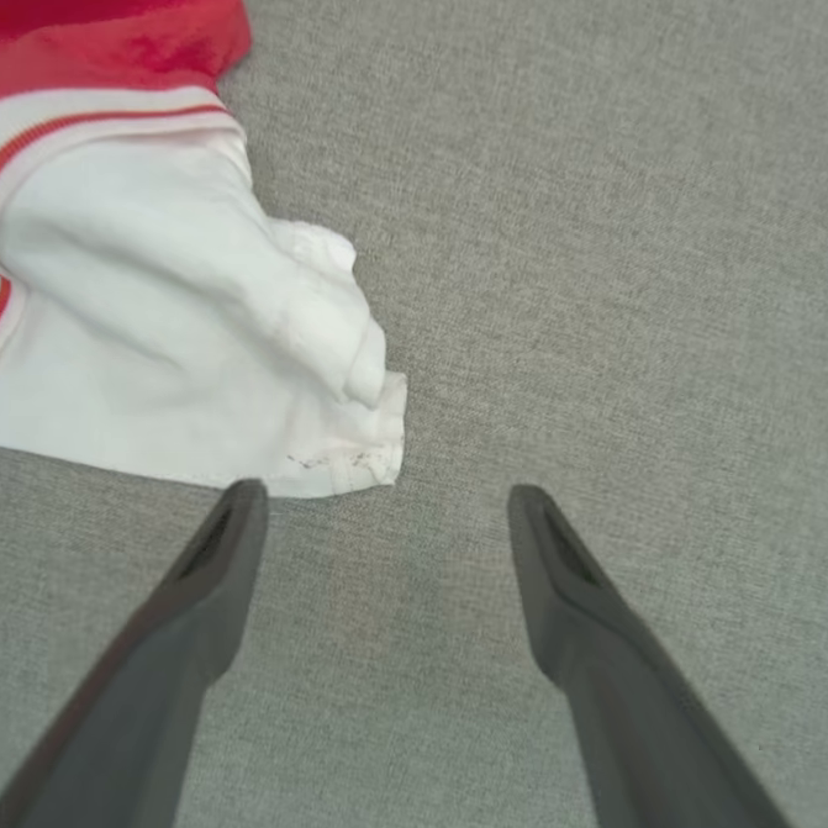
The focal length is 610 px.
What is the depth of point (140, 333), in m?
0.154
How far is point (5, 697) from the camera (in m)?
0.178
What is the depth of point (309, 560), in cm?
17.7
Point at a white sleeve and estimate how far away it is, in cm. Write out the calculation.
Pixel: (191, 365)
Edge pixels: (174, 479), (232, 132)
Apparent span = sqrt((232 - 174)^2 + (479 - 132)^2) = 352 px
Real span ≈ 9.3 cm
Distance = focal length * real span / apparent span = 610 * 9.3 / 352 = 16.1 cm
